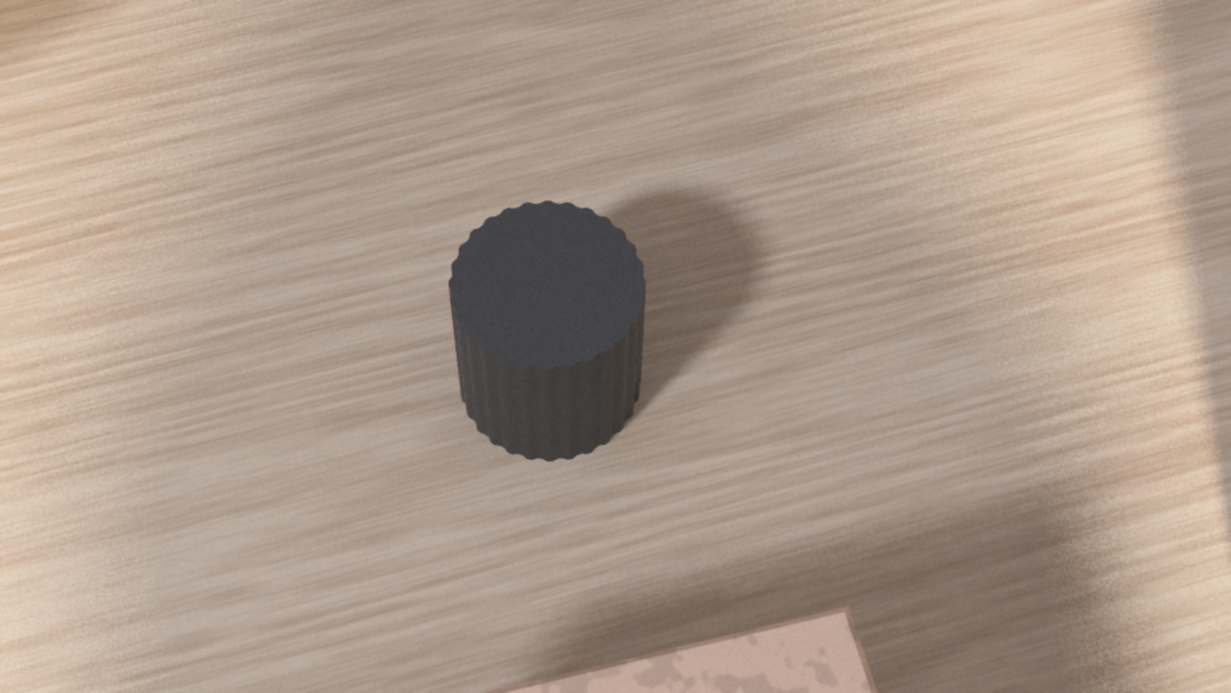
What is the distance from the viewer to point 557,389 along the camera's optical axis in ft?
0.870

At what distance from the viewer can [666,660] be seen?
208mm

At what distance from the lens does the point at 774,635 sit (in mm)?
210

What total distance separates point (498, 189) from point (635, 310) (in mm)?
52

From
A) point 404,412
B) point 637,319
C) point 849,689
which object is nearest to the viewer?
point 849,689

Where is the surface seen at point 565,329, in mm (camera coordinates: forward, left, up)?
(262, 7, 2)

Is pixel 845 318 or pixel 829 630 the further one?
pixel 845 318

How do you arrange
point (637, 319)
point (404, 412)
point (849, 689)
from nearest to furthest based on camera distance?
point (849, 689), point (637, 319), point (404, 412)

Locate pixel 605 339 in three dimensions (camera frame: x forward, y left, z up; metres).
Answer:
(0.262, 0.001, 0.001)

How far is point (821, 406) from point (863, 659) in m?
0.083

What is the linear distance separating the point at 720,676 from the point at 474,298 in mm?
77

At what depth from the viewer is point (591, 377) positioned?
26.4cm

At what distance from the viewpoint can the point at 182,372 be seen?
290 mm

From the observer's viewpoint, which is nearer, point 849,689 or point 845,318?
point 849,689

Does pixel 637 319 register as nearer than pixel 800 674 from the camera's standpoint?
No

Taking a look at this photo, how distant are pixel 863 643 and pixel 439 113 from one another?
0.359ft

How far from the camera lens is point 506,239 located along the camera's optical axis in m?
0.269

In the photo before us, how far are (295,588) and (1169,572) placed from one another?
0.123 meters

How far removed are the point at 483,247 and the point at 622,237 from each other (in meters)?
0.019

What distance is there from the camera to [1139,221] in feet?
1.003

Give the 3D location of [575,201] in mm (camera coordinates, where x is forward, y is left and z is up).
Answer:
(306, 6, 23)

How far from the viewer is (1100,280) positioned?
0.985 ft

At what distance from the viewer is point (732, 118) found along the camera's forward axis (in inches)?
12.37
